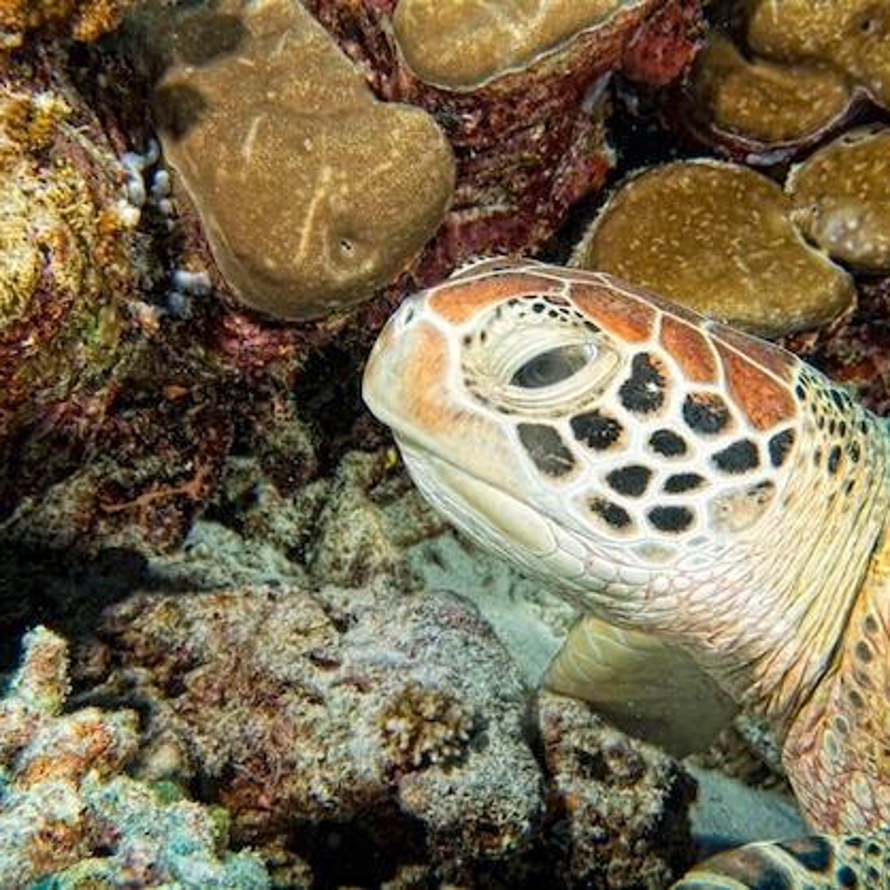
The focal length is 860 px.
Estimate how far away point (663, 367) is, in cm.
30.2
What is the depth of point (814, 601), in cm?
34.5
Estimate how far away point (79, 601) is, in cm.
36.1
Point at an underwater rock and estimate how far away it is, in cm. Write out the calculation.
Location: (339, 727)
Edges: (105, 633), (544, 812)
Size in the image = √((544 - 105)² + (812 - 633)²) = 474 px
True size ≈ 18.0 cm
Depth = focal length · true size / size in the image = 860 · 18.0 / 474 = 32.7 cm
